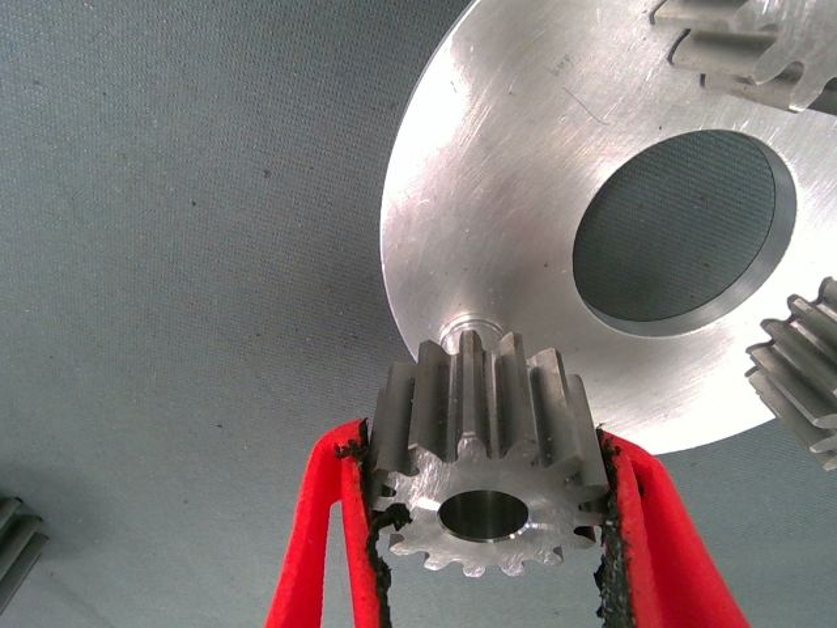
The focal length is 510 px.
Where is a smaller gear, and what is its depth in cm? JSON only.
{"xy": [794, 373], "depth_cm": 12.3}
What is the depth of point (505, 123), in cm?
10.5
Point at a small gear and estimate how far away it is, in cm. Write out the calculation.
Location: (484, 445)
Edge pixels: (370, 453), (599, 453)
Size in pixels = 599 - 370 = 229 px
Real size ≈ 3.7 cm
Depth = focal length · real size / size in pixels = 510 · 3.7 / 229 = 8.2 cm
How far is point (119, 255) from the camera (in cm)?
12.6
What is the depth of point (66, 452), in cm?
16.0
